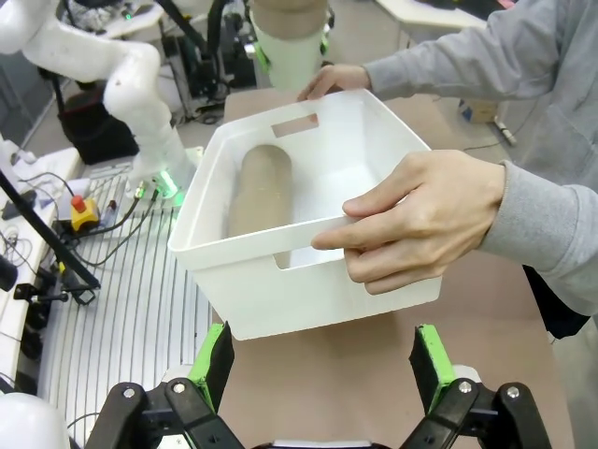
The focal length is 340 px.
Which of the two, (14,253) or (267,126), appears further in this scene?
(14,253)

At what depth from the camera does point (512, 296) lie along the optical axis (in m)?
0.539

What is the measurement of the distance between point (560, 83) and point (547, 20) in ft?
0.336

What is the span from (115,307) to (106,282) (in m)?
0.083

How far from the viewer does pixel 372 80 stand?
0.466 meters

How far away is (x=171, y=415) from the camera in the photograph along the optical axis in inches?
3.36

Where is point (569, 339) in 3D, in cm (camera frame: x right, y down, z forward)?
(140.1, 53.2, 129.6)

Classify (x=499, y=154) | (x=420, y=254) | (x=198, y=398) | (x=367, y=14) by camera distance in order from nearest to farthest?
(x=198, y=398), (x=420, y=254), (x=499, y=154), (x=367, y=14)

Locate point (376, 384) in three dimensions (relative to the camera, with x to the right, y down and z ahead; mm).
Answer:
(118, 229, 479)

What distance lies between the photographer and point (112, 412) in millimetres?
76

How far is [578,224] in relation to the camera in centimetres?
19.8

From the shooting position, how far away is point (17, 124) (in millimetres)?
2517

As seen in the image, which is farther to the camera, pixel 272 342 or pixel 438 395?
pixel 272 342

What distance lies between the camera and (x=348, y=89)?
1.572 feet

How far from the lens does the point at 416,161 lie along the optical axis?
0.645 feet

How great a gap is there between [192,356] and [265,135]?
0.466 metres

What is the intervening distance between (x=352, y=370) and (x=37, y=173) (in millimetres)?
1103

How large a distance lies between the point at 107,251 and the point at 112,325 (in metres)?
0.222

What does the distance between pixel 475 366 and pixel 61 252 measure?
30.23 inches

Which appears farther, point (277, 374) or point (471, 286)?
point (471, 286)

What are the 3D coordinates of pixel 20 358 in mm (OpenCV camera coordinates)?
(-734, 320, 624)

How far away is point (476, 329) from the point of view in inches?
20.21

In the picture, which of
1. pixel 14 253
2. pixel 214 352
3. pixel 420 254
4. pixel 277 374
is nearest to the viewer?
pixel 214 352
